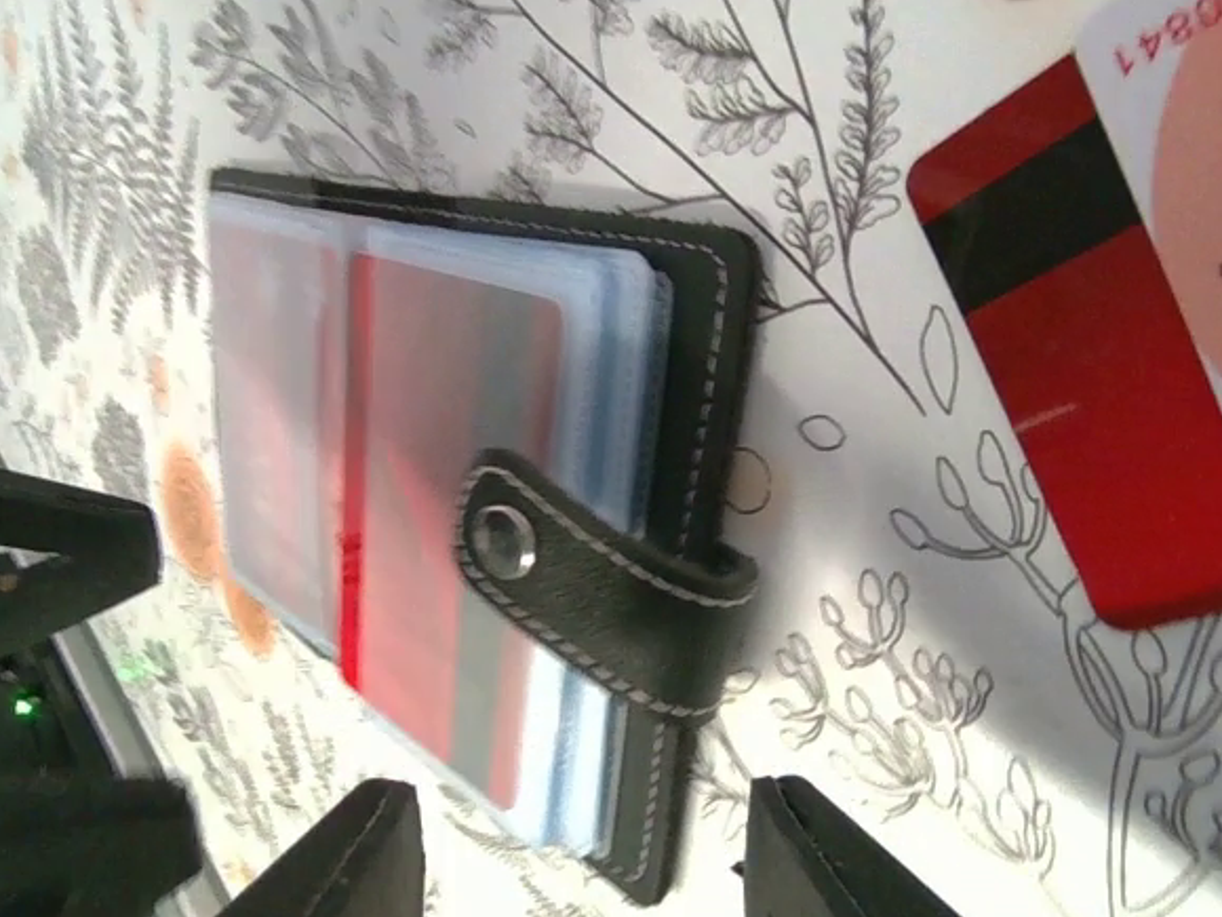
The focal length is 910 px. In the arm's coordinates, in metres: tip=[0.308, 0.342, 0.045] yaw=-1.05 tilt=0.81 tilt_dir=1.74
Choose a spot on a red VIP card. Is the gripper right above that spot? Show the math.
Red VIP card: at (1016, 188)
Going straight down, the gripper lands at: (799, 715)
Offset right in the image ~ 0.024 m
Offset up in the image ~ 0.064 m
Image right, in the arm's axes = (cos(yaw), sin(yaw)) = (cos(-1.05), sin(-1.05)) = (0.498, -0.867)
Image up, in the arm's axes = (-sin(yaw), cos(yaw)) = (0.867, 0.498)
Move = offset right * image right + offset up * image up = 0.024 * (0.498, -0.867) + 0.064 * (0.867, 0.498) = (0.067, 0.011) m
Goal = tip + move = (0.308, 0.342) + (0.067, 0.011) = (0.375, 0.353) m
Distance to move = sqrt(0.067**2 + 0.011**2) = 0.068 m
Lined up (within 0.02 m)? 0.068 >= 0.02, so no
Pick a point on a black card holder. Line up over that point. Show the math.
Black card holder: at (631, 601)
Going straight down, the gripper lands at: (799, 715)
Offset right in the image ~ -0.009 m
Offset up in the image ~ 0.019 m
Image right, in the arm's axes = (cos(yaw), sin(yaw)) = (cos(-1.05), sin(-1.05)) = (0.498, -0.867)
Image up, in the arm's axes = (-sin(yaw), cos(yaw)) = (0.867, 0.498)
Move = offset right * image right + offset up * image up = -0.009 * (0.498, -0.867) + 0.019 * (0.867, 0.498) = (0.012, 0.017) m
Goal = tip + move = (0.308, 0.342) + (0.012, 0.017) = (0.320, 0.359) m
Distance to move = sqrt(0.012**2 + 0.017**2) = 0.021 m
Lined up already (within 0.02 m)? 0.021 >= 0.02, so no
